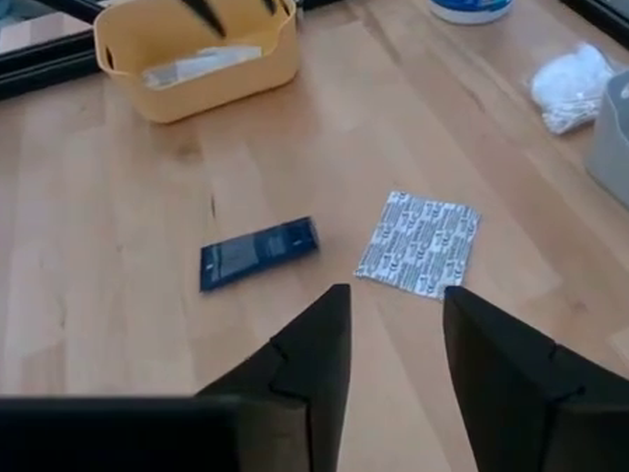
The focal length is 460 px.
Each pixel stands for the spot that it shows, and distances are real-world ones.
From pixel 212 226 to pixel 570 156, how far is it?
1.102 feet

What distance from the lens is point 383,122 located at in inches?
18.24

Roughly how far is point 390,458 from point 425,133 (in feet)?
0.976

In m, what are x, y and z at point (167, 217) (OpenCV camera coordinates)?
(-0.135, -0.017, 0.436)

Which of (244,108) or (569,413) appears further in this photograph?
(244,108)

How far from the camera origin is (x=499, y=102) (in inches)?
17.82

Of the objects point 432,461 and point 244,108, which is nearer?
point 432,461

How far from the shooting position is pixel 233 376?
0.066 metres

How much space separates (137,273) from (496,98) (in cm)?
38.7

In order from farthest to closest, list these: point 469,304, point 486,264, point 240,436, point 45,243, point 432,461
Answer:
point 45,243 → point 486,264 → point 432,461 → point 469,304 → point 240,436

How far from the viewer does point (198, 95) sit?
0.493m

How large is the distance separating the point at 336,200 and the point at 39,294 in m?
0.266

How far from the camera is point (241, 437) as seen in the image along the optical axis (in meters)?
0.035

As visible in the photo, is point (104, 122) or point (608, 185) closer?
point (608, 185)

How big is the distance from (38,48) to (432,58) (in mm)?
494

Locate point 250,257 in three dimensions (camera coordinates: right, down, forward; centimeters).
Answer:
(-5.1, 1.7, 37.5)

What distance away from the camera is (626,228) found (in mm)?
346

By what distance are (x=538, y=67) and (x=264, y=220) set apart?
1.125 feet

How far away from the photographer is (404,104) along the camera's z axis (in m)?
0.474

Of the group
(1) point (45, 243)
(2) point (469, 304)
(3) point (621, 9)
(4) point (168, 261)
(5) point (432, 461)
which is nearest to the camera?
(2) point (469, 304)

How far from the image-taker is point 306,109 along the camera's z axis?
1.620 feet

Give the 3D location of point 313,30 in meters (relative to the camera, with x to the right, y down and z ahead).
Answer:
(-0.001, -0.264, 0.581)

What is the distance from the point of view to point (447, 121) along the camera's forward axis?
1.476 feet
